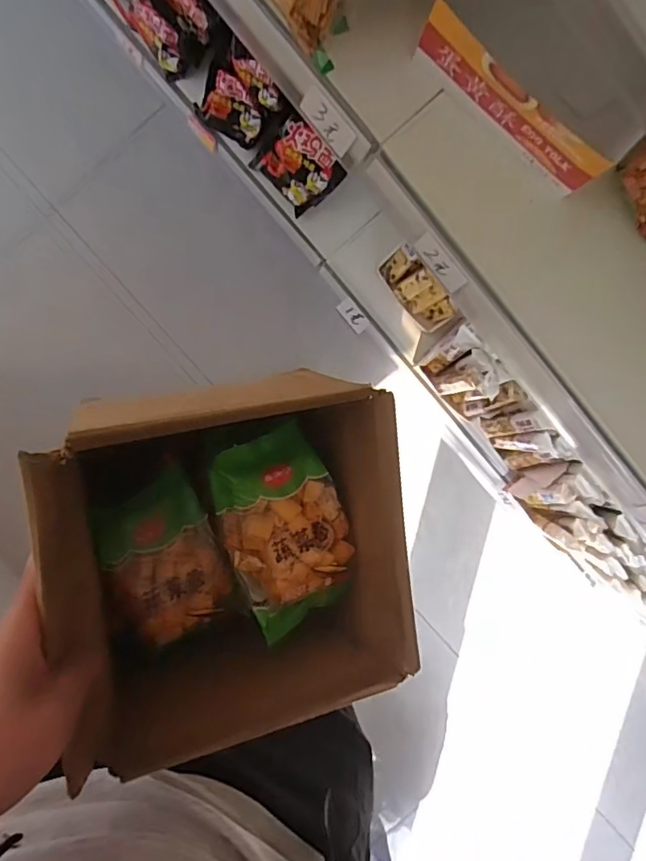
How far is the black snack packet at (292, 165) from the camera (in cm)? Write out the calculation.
Opposite edges: (268, 132), (327, 197)
Physical size ≈ 15.8 cm
Apparent size = √((327 − 268)² + (197 − 132)²) = 88 px
Focal length ≈ 550 px
Distance from the camera = focal length × physical size / apparent size = 550 × 15.8 / 88 = 98.8 cm
